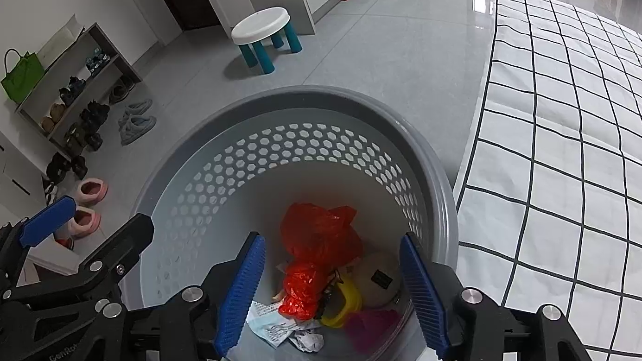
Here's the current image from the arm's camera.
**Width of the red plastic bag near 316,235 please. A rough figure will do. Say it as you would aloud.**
seventy-two millimetres

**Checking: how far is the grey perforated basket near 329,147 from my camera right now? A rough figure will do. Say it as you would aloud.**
two hundred eighty-three millimetres

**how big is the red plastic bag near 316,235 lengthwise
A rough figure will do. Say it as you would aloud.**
one hundred two millimetres

